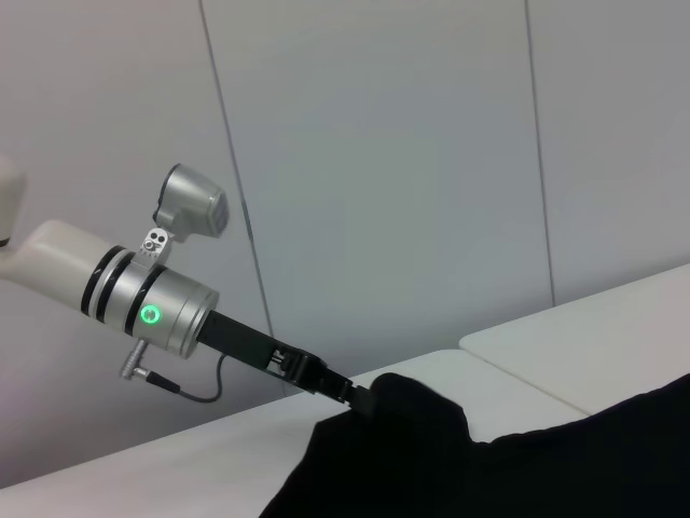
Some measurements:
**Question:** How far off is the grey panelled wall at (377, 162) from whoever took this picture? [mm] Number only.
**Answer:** 789

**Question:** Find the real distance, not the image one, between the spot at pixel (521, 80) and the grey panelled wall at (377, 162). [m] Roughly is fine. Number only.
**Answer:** 0.21

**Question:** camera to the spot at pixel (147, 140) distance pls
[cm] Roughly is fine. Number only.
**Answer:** 71

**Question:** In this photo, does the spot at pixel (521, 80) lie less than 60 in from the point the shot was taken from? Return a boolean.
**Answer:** true

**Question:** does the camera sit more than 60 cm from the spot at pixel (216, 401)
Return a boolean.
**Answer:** true

